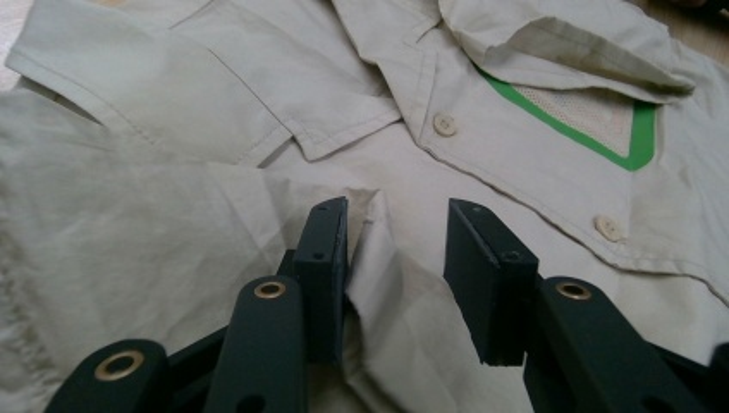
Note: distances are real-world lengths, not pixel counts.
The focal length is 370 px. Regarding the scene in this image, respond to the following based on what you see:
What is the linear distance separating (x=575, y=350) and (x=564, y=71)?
186 mm

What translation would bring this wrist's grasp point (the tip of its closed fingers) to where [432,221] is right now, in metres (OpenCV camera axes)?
(0.014, -0.002, 0.017)

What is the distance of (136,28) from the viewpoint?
127 millimetres

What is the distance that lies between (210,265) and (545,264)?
0.357 feet

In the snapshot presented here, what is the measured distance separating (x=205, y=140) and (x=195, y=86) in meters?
0.020

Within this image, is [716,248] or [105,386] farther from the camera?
[716,248]

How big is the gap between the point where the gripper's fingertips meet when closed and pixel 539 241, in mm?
58

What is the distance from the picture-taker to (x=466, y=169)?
0.145 m

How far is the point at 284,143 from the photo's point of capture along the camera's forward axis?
135mm

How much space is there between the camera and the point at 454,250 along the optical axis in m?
0.095

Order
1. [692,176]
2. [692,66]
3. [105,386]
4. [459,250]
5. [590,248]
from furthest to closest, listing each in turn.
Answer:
[692,66]
[692,176]
[590,248]
[459,250]
[105,386]

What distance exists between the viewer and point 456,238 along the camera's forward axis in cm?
9.4

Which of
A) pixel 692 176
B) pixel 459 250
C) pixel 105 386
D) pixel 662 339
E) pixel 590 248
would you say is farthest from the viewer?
pixel 692 176

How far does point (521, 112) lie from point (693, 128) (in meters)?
0.105

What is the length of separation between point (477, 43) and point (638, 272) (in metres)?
0.118

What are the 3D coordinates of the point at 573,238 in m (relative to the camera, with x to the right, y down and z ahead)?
(0.078, 0.012, 0.139)

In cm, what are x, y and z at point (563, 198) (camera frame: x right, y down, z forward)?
(8.0, -0.3, 14.9)

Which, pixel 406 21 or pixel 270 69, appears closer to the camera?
pixel 270 69

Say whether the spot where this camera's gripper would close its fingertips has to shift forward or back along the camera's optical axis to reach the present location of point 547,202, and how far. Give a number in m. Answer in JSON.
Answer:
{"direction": "forward", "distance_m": 0.032}

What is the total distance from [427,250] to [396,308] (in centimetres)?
3.5

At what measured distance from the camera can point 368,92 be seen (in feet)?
0.530

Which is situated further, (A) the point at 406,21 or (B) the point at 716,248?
(A) the point at 406,21

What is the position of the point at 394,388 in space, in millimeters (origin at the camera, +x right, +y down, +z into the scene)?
(7, 40, 82)

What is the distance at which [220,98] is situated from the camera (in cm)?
12.7

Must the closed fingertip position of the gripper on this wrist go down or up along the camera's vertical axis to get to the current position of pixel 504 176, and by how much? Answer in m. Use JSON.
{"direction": "up", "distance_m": 0.019}

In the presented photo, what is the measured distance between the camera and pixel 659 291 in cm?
12.7

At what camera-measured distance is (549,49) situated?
19.3 centimetres
